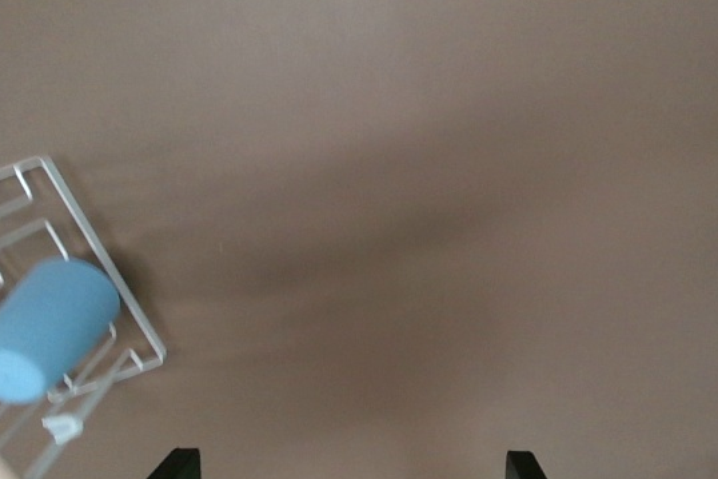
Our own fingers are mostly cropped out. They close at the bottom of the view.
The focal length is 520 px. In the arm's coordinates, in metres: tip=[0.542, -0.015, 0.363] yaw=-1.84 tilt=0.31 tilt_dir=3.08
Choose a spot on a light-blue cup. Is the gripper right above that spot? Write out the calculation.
Light-blue cup: pixel (56, 315)
Spot straight below the gripper: (351, 186)
Offset right in the image ≈ -0.244 m
Offset up in the image ≈ -0.074 m
Image right, in the arm's axes = (cos(yaw), sin(yaw)) = (cos(-1.84), sin(-1.84)) = (-0.266, -0.964)
Image up, in the arm's axes = (-sin(yaw), cos(yaw)) = (0.964, -0.266)
Move = offset right * image right + offset up * image up = -0.244 * (-0.266, -0.964) + (-0.074) * (0.964, -0.266) = (-0.006, 0.255) m
New position = tip + move = (0.542, -0.015) + (-0.006, 0.255) = (0.536, 0.240) m
Distance to move = sqrt((-0.006)^2 + 0.255^2) = 0.255 m
Lined up (within 0.02 m)? 0.255 >= 0.02, so no
